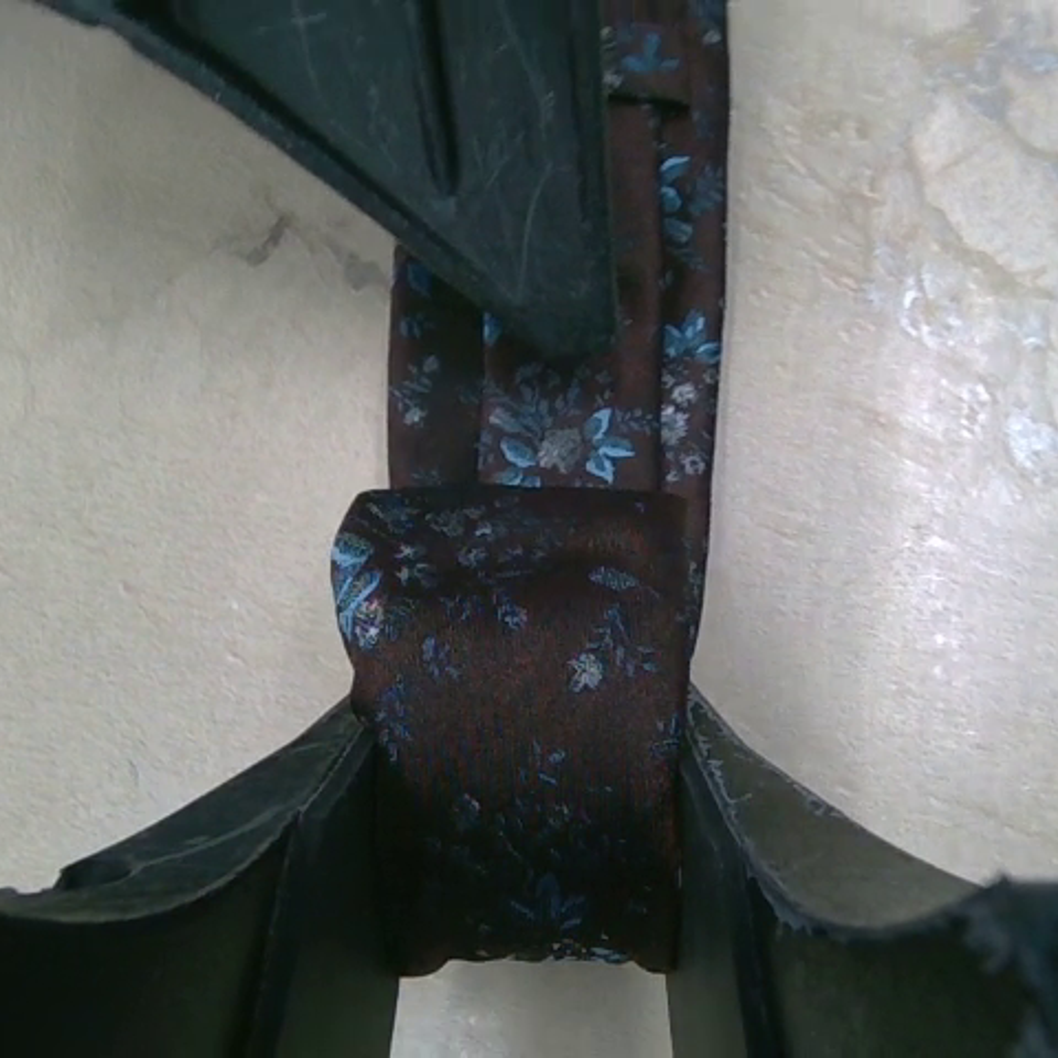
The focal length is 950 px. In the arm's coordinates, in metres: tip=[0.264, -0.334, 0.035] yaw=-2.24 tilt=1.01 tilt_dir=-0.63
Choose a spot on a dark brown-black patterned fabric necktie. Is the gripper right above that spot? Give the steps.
Dark brown-black patterned fabric necktie: pixel (516, 563)
Spot straight below the gripper: (538, 689)
Offset right in the image: about 0.000 m
Offset up in the image: about 0.016 m
Image right, in the arm's axes = (cos(yaw), sin(yaw)) = (cos(-2.24), sin(-2.24)) = (-0.620, -0.784)
Image up, in the arm's axes = (-sin(yaw), cos(yaw)) = (0.784, -0.620)
Move = offset right * image right + offset up * image up = 0.000 * (-0.620, -0.784) + 0.016 * (0.784, -0.620) = (0.013, -0.010) m
New position = tip + move = (0.264, -0.334) + (0.013, -0.010) = (0.277, -0.344) m
Distance to move = sqrt(0.013^2 + (-0.010)^2) = 0.016 m
Lined up (within 0.02 m)? 0.016 < 0.02, so yes
